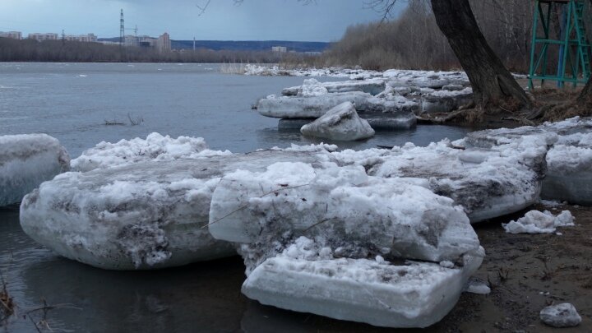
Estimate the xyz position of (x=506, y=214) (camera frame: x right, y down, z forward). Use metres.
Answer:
(1.60, 0.36, 4.79)

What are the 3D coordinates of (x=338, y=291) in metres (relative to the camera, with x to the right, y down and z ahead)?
(0.21, 0.62, 3.13)

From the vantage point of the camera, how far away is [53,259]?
4492 millimetres

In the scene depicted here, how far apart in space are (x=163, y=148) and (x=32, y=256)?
273 cm

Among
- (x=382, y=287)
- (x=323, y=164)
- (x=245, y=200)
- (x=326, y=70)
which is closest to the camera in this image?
(x=382, y=287)

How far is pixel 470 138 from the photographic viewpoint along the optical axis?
6.73 meters

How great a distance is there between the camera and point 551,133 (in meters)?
6.42

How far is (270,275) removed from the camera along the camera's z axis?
3.32 m

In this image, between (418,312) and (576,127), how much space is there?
498cm

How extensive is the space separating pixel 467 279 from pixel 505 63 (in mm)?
28391

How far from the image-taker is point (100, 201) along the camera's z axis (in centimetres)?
407

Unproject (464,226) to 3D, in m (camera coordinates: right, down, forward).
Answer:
(0.90, 0.32, 3.38)

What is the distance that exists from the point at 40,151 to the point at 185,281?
2882 millimetres

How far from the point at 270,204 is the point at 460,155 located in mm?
2493

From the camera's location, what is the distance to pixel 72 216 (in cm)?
411

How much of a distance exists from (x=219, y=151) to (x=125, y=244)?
2473mm

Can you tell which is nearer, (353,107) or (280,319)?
(280,319)

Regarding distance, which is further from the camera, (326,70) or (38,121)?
(326,70)

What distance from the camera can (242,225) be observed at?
11.9 feet

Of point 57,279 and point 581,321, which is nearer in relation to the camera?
point 581,321

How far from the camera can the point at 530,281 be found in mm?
3672

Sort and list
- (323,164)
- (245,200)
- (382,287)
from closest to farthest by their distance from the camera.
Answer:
(382,287) → (245,200) → (323,164)

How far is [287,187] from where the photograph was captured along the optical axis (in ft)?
11.9
